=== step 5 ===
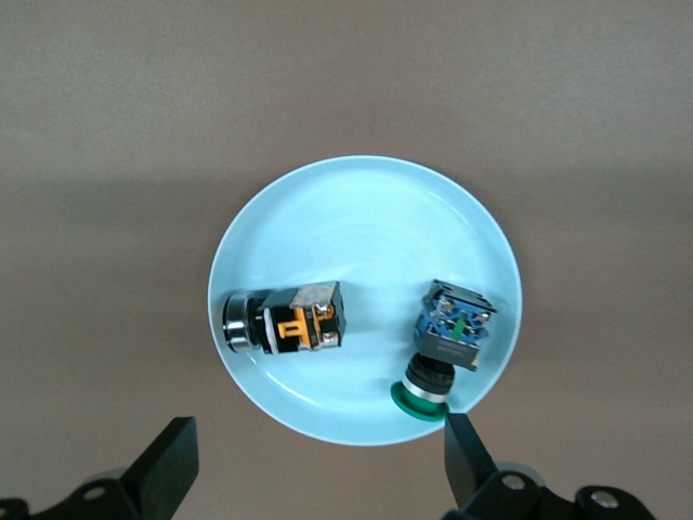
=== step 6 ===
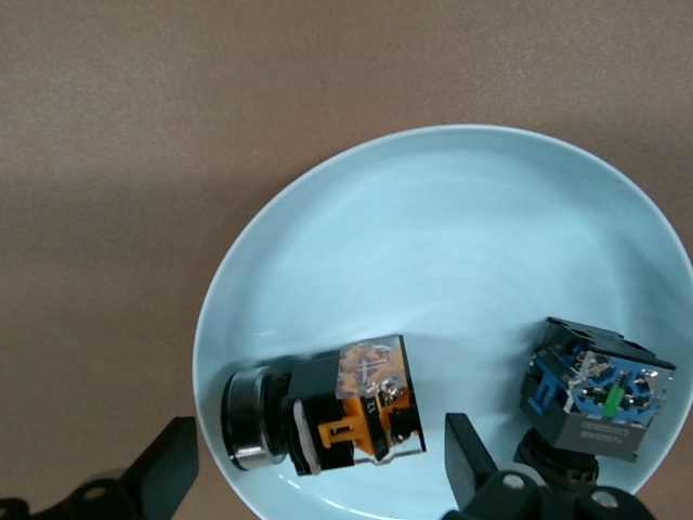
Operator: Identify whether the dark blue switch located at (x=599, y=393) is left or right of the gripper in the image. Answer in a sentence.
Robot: Aligning the TCP with the dark blue switch located at (x=599, y=393) requires a shift to the right.
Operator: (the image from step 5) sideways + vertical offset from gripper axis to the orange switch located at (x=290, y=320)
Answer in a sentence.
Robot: Depth aside, aligning with the orange switch located at (x=290, y=320) needs a move of 23 mm left and 25 mm up.
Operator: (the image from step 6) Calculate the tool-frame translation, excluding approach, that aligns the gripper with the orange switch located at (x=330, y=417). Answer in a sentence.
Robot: In the plane at right angles to the fingers, the tool must move to align with the orange switch located at (x=330, y=417) by 4 mm right and 14 mm up.
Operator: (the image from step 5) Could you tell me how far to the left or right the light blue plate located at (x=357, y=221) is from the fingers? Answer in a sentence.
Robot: In the left-right direction, the light blue plate located at (x=357, y=221) is displaced from the claw by 15 mm right.
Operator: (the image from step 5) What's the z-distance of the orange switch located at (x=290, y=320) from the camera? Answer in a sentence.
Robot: The z-distance from the camera to the orange switch located at (x=290, y=320) is 235 mm.
